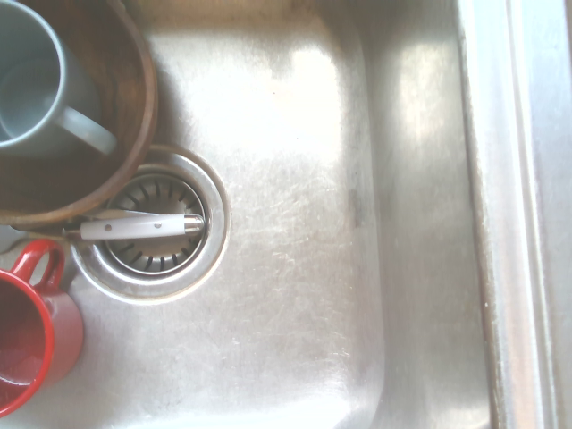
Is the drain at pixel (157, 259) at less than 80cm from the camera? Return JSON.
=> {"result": true}
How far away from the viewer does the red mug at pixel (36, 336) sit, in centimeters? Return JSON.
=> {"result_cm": 38.2}
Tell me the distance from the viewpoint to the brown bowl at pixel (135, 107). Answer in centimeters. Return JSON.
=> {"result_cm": 39.0}
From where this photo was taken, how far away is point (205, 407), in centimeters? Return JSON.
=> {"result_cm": 40.0}
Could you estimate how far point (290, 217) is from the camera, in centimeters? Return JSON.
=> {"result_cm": 41.2}
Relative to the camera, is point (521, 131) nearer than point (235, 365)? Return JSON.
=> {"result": true}
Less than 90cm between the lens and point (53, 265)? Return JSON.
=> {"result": true}
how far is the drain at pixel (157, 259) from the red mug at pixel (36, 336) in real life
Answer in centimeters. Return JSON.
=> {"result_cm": 9.7}
